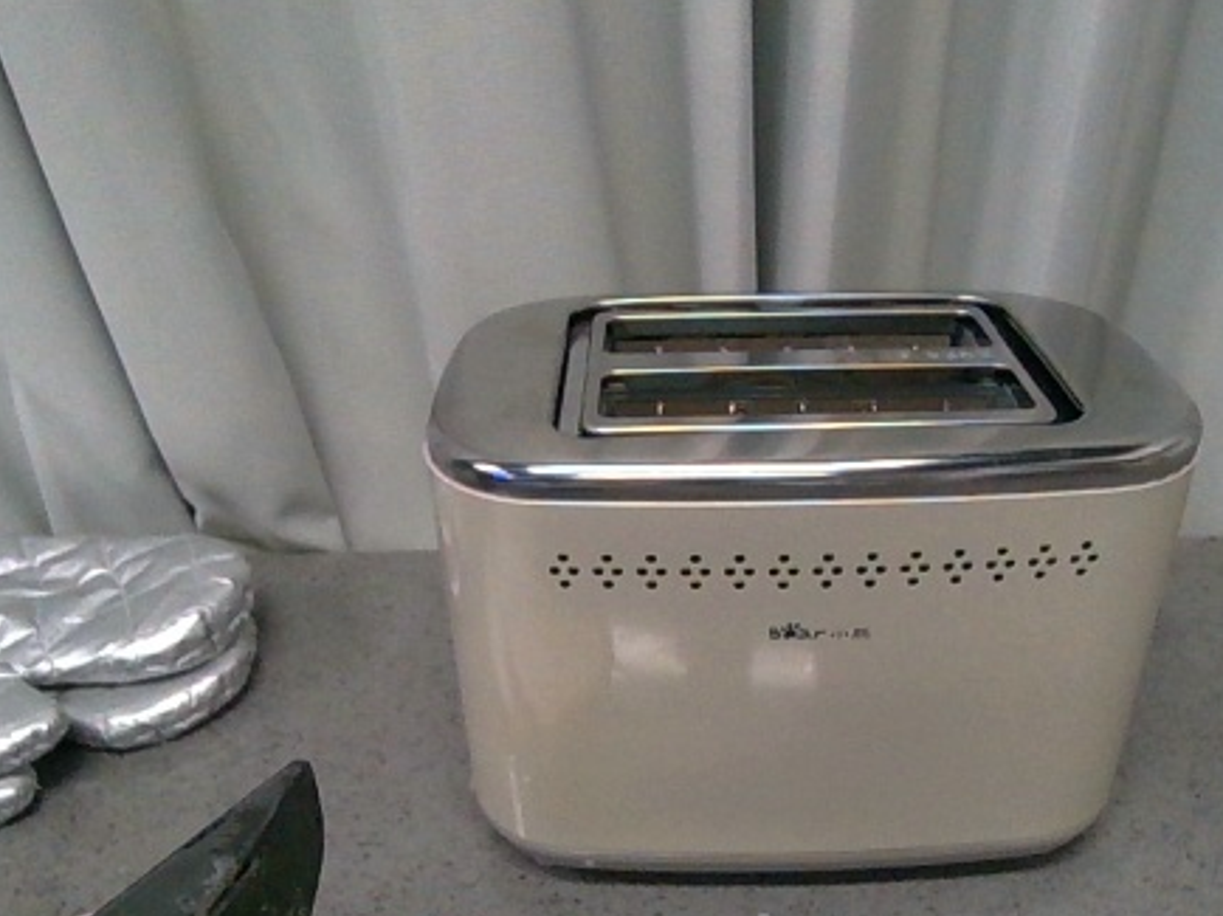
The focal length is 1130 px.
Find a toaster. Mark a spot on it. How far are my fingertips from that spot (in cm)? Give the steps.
Where the fingertips would meet: pixel (757, 792), depth ≈ 10.0 cm
Toaster: pixel (801, 567), depth ≈ 34.3 cm
Ahead = object depth - fingertip depth = 34.3 - 10.0 = 24.3 cm
Right of the fingertips ≈ 3.2 cm
Down from the fingertips ≈ -1.4 cm
Total distance = √(ahead² + right² + down²) = √(24.3² + 3.2² + (-1.4)²) = 24.5 cm
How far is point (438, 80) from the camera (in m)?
0.50
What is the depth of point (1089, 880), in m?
0.43
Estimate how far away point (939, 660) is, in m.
0.37
